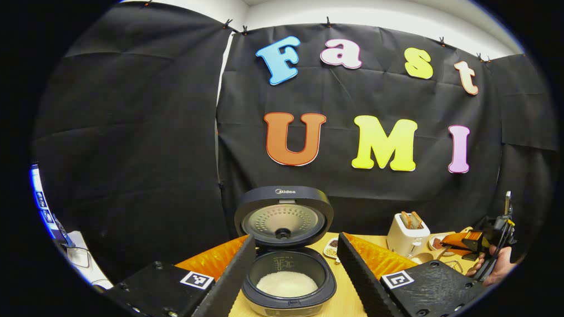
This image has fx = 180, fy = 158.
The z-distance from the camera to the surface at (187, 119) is 76.5 cm.
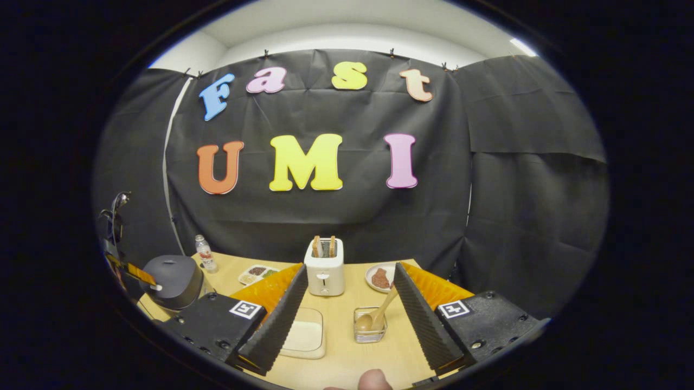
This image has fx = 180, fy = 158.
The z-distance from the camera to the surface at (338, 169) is 83.4 cm.
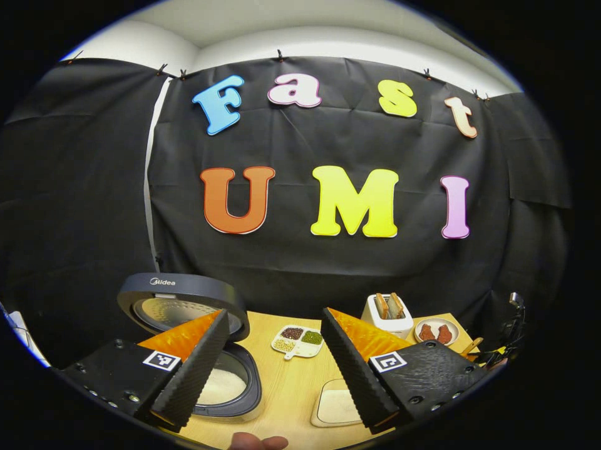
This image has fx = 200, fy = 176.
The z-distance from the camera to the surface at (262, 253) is 74.8 cm.
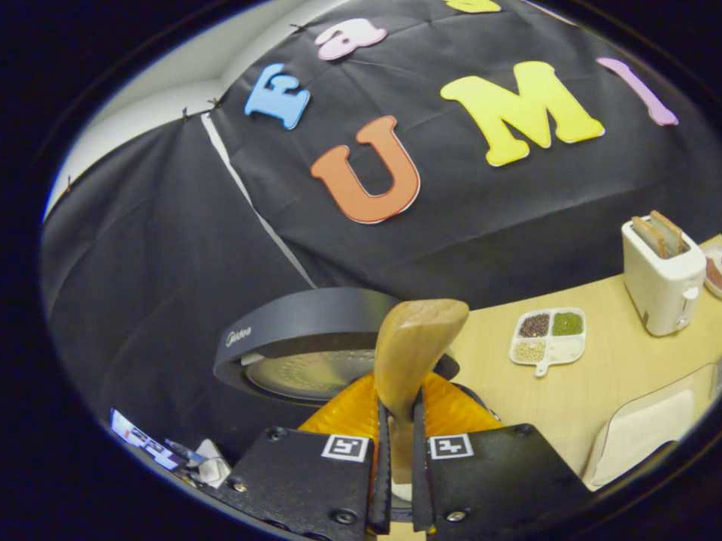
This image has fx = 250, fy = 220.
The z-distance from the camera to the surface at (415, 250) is 68.8 cm.
